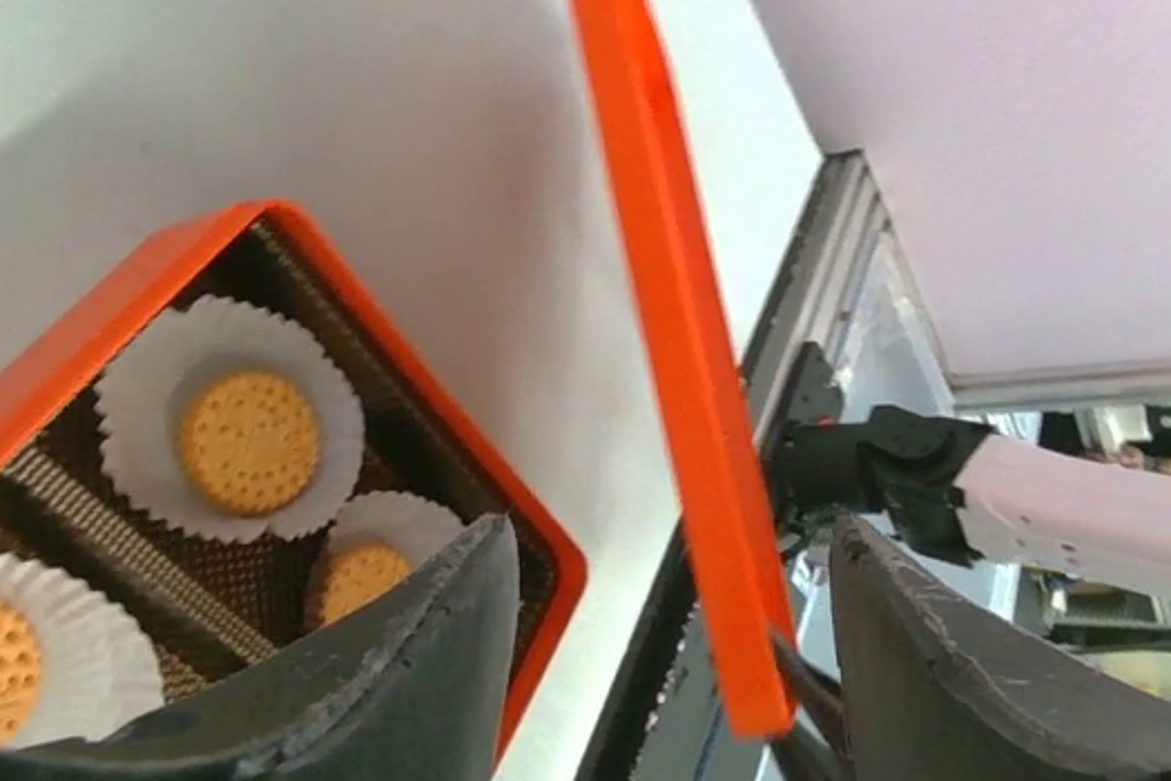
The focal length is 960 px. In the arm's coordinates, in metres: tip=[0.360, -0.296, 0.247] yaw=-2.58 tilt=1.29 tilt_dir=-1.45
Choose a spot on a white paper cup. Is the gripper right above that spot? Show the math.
White paper cup: at (206, 340)
Spot straight below the gripper: (68, 556)
Offset right in the picture ≈ 0.039 m
Offset up in the picture ≈ 0.071 m
Picture right, in the arm's axes = (cos(yaw), sin(yaw)) = (cos(-2.58), sin(-2.58)) = (-0.846, -0.533)
Picture up, in the arm's axes = (-sin(yaw), cos(yaw)) = (0.533, -0.846)
Move = offset right × picture right + offset up × picture up = 0.039 × (-0.846, -0.533) + 0.071 × (0.533, -0.846) = (0.005, -0.081) m
Target = tip + move = (0.360, -0.296) + (0.005, -0.081) = (0.365, -0.377) m
Length of the move = √(0.005² + (-0.081)²) = 0.081 m
Lined up (within 0.02 m)? 0.081 ≥ 0.02, so no
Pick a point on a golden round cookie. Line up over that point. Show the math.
Golden round cookie: at (253, 429)
Spot straight below the gripper: (68, 556)
Offset right in the picture ≈ 0.059 m
Offset up in the picture ≈ 0.045 m
Picture right, in the arm's axes = (cos(yaw), sin(yaw)) = (cos(-2.58), sin(-2.58)) = (-0.846, -0.533)
Picture up, in the arm's axes = (-sin(yaw), cos(yaw)) = (0.533, -0.846)
Move = offset right × picture right + offset up × picture up = 0.059 × (-0.846, -0.533) + 0.045 × (0.533, -0.846) = (-0.026, -0.070) m
Target = tip + move = (0.360, -0.296) + (-0.026, -0.070) = (0.334, -0.366) m
Length of the move = √((-0.026)² + (-0.070)²) = 0.075 m
Already lined up (within 0.02 m)? 0.075 ≥ 0.02, so no
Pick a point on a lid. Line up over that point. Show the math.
Lid: at (639, 121)
Spot straight below the gripper: (68, 556)
Offset right in the picture ≈ 0.092 m
Offset up in the picture ≈ 0.130 m
Picture right, in the arm's axes = (cos(yaw), sin(yaw)) = (cos(-2.58), sin(-2.58)) = (-0.846, -0.533)
Picture up, in the arm's axes = (-sin(yaw), cos(yaw)) = (0.533, -0.846)
Move = offset right × picture right + offset up × picture up = 0.092 × (-0.846, -0.533) + 0.130 × (0.533, -0.846) = (-0.009, -0.159) m
Target = tip + move = (0.360, -0.296) + (-0.009, -0.159) = (0.351, -0.455) m
Length of the move = √((-0.009)² + (-0.159)²) = 0.159 m
Already lined up (within 0.02 m)? 0.159 ≥ 0.02, so no
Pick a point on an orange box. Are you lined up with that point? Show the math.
Orange box: at (297, 280)
Spot straight below the gripper: (68, 556)
Offset right in the picture ≈ 0.055 m
Offset up in the picture ≈ 0.092 m
Picture right, in the arm's axes = (cos(yaw), sin(yaw)) = (cos(-2.58), sin(-2.58)) = (-0.846, -0.533)
Picture up, in the arm's axes = (-sin(yaw), cos(yaw)) = (0.533, -0.846)
Move = offset right × picture right + offset up × picture up = 0.055 × (-0.846, -0.533) + 0.092 × (0.533, -0.846) = (0.003, -0.107) m
Target = tip + move = (0.360, -0.296) + (0.003, -0.107) = (0.363, -0.403) m
Length of the move = √(0.003² + (-0.107)²) = 0.107 m
Lined up (within 0.02 m)? 0.107 ≥ 0.02, so no
